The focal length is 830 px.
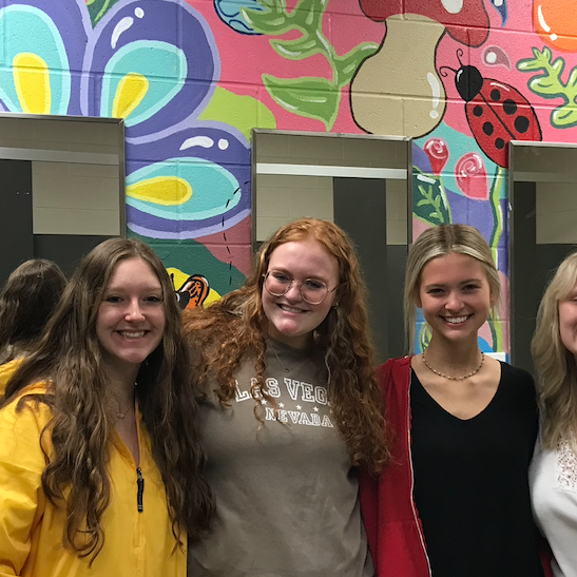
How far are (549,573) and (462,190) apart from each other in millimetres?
1134

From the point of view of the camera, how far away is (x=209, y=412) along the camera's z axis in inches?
61.2

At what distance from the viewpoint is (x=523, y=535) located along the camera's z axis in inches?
62.6

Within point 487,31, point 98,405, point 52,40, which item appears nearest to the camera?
point 98,405

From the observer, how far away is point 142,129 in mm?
2088

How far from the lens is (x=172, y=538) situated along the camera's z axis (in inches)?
56.9

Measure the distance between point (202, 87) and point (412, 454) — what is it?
3.61 feet

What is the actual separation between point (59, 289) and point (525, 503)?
45.3 inches

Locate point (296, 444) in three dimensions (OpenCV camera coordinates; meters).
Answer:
(0.02, 0.29, 1.52)

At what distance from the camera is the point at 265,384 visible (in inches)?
61.7

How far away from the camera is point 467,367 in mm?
1732

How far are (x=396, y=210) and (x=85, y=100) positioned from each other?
2.88ft

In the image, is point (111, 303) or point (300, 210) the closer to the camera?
point (111, 303)

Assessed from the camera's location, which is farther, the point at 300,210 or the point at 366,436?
the point at 300,210

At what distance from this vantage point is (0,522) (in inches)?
49.8

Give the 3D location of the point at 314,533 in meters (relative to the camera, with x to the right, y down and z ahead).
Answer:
(0.05, 0.45, 1.51)

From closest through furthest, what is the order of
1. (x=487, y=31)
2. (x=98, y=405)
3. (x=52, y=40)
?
1. (x=98, y=405)
2. (x=52, y=40)
3. (x=487, y=31)

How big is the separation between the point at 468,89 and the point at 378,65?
0.29 metres

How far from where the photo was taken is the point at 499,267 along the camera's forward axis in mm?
2415

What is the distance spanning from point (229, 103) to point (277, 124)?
0.46ft

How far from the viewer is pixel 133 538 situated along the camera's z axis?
1386 millimetres

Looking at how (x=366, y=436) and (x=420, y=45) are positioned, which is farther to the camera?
(x=420, y=45)

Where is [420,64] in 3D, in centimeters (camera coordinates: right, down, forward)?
(37, -63, 234)
